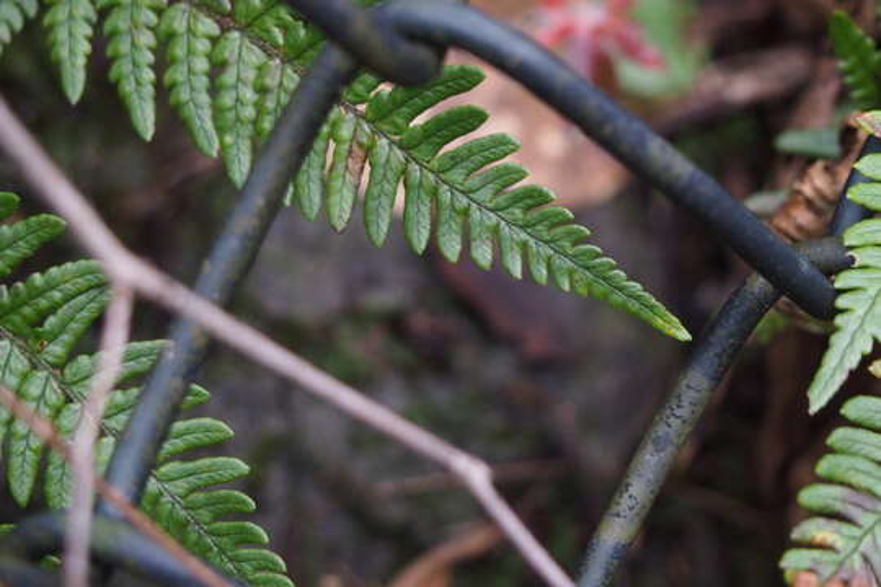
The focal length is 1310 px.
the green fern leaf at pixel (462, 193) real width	2.0cm
